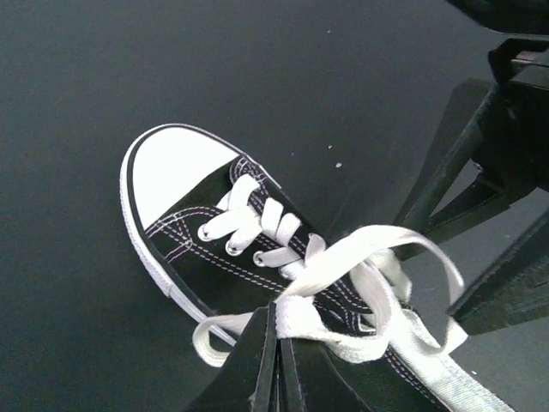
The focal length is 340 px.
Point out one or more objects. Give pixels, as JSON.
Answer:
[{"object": "lace strand", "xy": [296, 313]}]

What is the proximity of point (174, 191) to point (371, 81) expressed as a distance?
21.2cm

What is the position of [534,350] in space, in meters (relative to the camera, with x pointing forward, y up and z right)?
(0.217, -0.093, 0.169)

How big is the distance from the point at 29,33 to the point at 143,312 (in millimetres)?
252

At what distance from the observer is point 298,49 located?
0.309 meters

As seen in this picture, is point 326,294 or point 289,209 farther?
point 289,209

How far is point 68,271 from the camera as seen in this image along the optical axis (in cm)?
19.9

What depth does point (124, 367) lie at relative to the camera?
181 mm

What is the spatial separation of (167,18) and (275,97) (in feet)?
0.423

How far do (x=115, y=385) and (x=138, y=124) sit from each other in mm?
174

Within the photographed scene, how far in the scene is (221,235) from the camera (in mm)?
179

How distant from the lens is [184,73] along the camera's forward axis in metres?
0.278

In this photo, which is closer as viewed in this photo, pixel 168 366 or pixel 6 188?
pixel 168 366

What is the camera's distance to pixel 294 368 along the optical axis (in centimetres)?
6.1

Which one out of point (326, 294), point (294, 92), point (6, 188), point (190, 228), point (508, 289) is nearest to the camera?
point (508, 289)

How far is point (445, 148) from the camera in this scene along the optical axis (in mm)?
140

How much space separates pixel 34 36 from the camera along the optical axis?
273 mm

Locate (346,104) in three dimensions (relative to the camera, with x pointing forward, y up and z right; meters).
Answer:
(0.288, 0.089, 0.060)
